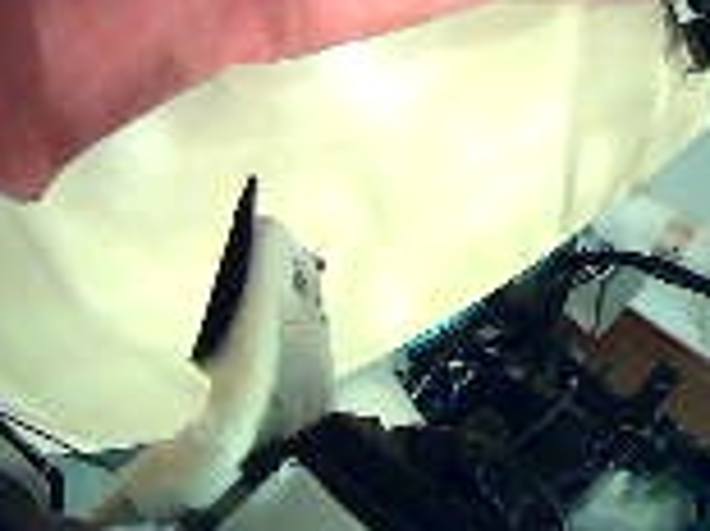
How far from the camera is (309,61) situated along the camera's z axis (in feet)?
0.56

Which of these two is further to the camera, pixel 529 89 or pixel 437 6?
pixel 529 89

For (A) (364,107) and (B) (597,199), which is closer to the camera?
(A) (364,107)

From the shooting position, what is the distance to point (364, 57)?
17.7 centimetres

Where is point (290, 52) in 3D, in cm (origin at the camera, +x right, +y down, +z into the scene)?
(-3.3, -8.7, 13.5)

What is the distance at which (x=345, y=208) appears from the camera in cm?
24.4

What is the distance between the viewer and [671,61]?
0.27 meters

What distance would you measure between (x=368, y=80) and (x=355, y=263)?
0.458 feet

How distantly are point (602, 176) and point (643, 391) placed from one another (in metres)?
0.27

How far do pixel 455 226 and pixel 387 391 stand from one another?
0.19m

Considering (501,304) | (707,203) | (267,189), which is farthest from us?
(707,203)

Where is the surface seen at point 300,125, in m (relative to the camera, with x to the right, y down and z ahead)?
(-0.034, -0.076, 0.195)

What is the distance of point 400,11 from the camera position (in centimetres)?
12.7

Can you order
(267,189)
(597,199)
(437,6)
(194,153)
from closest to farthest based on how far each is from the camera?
1. (437,6)
2. (194,153)
3. (267,189)
4. (597,199)

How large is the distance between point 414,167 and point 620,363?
167.1cm

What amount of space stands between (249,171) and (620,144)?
0.41m

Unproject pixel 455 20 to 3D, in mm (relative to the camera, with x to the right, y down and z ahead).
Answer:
(57, -150, 174)

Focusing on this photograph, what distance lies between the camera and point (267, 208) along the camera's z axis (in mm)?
224

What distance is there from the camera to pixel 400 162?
9.20 inches

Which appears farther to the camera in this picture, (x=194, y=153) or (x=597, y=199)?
(x=597, y=199)

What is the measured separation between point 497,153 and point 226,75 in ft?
0.69

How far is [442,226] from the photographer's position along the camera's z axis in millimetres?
289

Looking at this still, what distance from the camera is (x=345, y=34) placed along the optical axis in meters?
0.13
